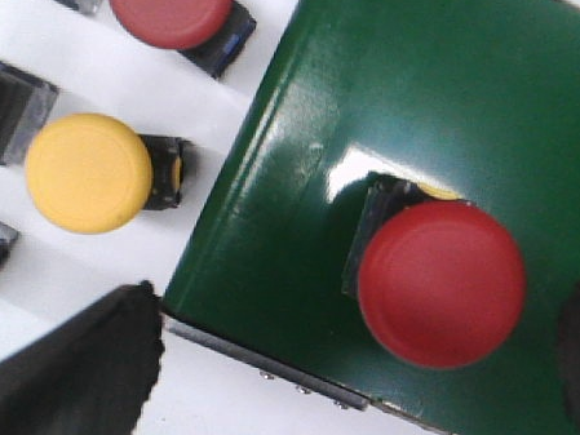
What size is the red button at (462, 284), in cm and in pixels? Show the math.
True span ~ 3.9 cm
Opposite edges: (359, 284), (525, 284)
Span in the image = 525 - 359 = 166 px
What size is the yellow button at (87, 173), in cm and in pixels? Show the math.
True span ~ 3.8 cm
Opposite edges: (26, 173), (151, 173)
Span in the image = 151 - 26 = 125 px
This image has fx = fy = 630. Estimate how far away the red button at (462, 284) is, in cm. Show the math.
Distance from the camera = focal length * true span / span in the image = 630 * 3.9 / 166 = 14.8 cm
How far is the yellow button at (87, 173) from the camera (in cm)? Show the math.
Distance from the camera = focal length * true span / span in the image = 630 * 3.8 / 125 = 19.2 cm
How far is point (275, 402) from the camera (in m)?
0.28
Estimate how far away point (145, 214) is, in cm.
27.7
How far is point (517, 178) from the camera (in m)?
0.22
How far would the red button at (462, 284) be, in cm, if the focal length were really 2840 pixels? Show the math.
Distance from the camera = focal length * true span / span in the image = 2840 * 3.9 / 166 = 66.7 cm
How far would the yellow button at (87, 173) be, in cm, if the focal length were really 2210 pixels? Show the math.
Distance from the camera = focal length * true span / span in the image = 2210 * 3.8 / 125 = 67.2 cm
